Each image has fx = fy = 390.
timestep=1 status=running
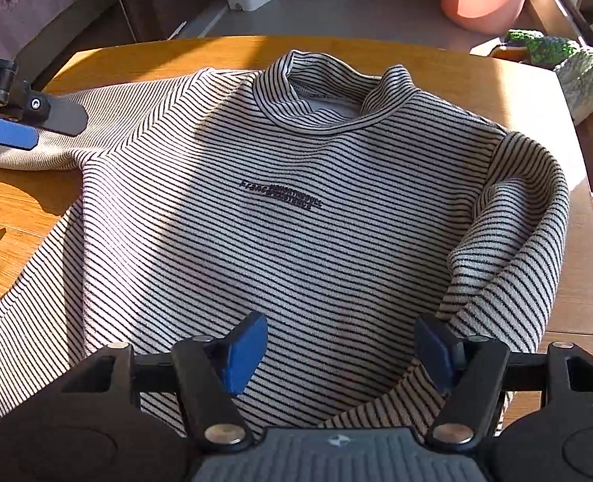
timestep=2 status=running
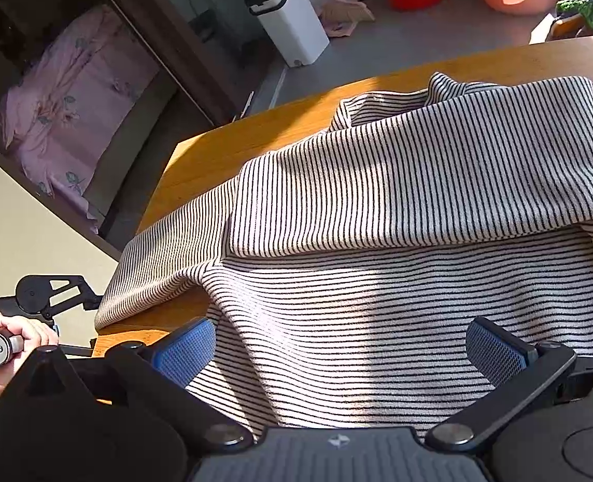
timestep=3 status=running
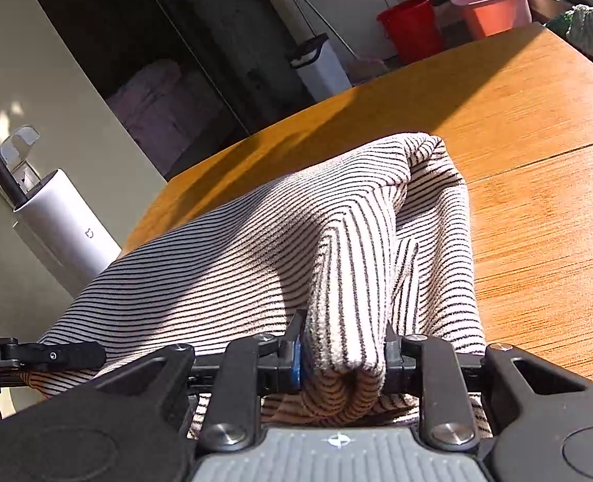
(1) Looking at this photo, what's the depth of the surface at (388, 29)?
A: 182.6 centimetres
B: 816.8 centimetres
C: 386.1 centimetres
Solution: A: 182.6 centimetres
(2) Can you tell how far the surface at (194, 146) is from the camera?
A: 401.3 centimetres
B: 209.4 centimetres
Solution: B: 209.4 centimetres
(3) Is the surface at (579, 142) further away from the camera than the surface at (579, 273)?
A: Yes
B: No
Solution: A: Yes
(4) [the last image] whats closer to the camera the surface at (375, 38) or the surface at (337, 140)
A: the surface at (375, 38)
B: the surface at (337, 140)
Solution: B: the surface at (337, 140)
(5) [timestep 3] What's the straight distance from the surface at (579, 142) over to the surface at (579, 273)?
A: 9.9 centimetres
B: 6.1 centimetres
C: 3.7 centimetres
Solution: A: 9.9 centimetres
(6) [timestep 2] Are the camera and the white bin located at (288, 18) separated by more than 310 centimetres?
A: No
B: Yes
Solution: A: No
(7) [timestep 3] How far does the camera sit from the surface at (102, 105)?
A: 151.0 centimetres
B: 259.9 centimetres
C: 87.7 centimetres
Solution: C: 87.7 centimetres
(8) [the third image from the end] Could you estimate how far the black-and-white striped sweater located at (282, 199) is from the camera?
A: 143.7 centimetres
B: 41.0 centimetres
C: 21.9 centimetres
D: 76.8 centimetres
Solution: C: 21.9 centimetres
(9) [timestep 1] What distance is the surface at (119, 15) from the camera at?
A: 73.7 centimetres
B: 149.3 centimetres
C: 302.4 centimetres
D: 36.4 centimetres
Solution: B: 149.3 centimetres
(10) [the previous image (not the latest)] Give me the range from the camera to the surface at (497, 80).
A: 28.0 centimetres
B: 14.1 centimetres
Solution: A: 28.0 centimetres
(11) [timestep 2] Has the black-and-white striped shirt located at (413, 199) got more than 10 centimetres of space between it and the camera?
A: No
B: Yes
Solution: B: Yes
